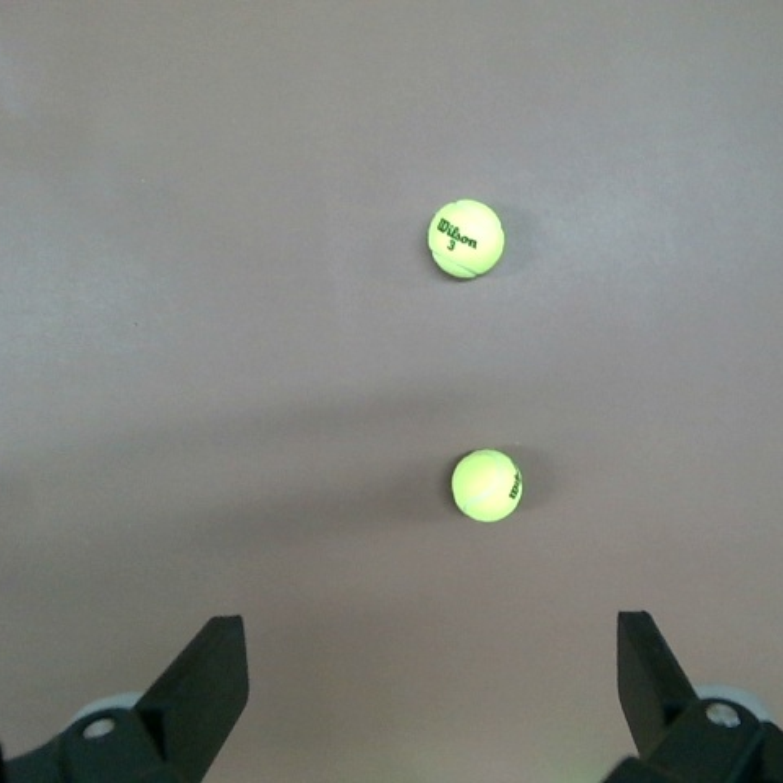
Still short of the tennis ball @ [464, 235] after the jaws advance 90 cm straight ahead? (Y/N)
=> N.
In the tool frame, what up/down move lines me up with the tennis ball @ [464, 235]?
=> Up: 15.1 cm.
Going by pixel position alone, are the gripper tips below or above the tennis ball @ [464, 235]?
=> Below.
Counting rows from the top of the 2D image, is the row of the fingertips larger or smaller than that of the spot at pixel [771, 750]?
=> Smaller.
